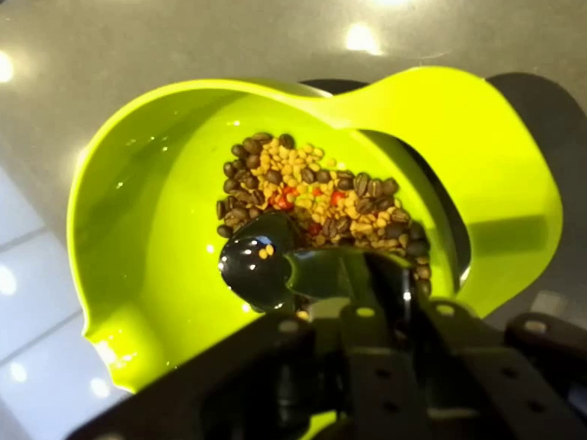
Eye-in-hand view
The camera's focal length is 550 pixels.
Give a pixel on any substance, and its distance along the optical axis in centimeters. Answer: (313, 188), 29.0 centimeters
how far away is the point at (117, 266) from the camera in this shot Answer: 30.1 centimeters
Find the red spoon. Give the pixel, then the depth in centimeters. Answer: can't see any red spoon
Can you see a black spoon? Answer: yes
